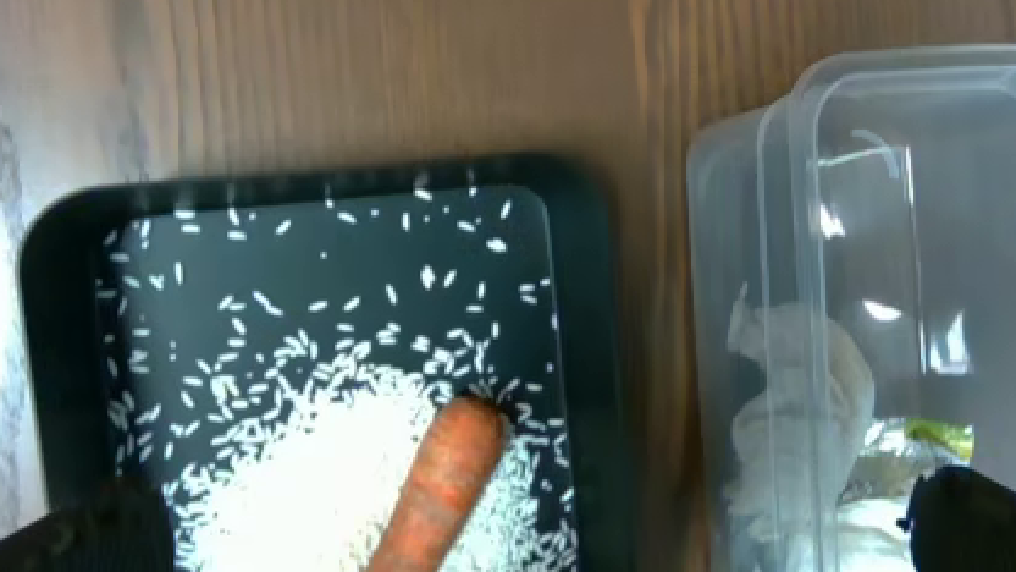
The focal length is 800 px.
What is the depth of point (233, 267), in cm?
28.6
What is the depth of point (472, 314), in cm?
31.1
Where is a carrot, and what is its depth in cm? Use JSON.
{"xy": [428, 551], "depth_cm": 28.6}
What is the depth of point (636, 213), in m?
0.330
